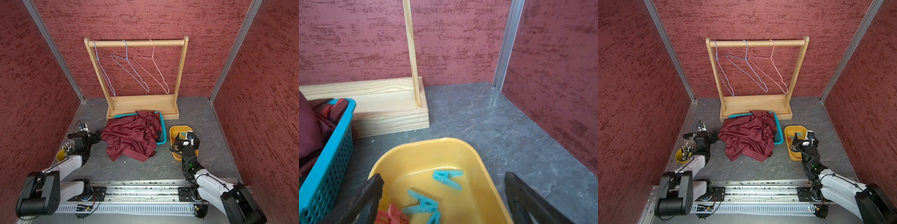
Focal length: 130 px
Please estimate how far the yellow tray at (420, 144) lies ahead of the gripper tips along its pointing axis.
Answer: 10.8 centimeters
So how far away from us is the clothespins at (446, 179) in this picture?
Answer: 22.2 centimeters
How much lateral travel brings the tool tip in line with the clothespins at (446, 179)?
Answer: Right 0.8 centimeters
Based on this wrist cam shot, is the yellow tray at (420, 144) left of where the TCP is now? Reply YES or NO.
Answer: YES
